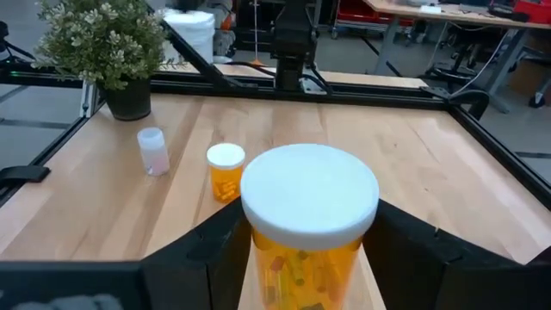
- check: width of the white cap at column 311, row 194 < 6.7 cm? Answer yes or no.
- Yes
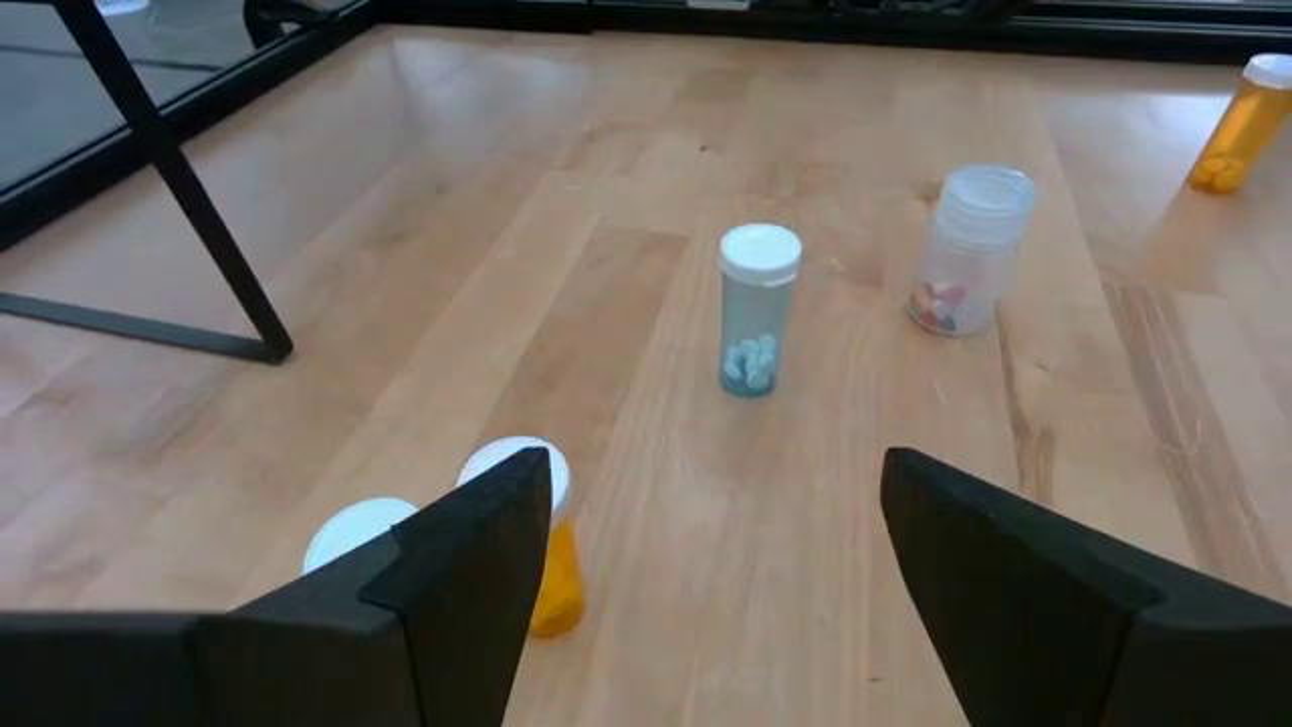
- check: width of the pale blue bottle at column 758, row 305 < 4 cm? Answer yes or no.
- Yes
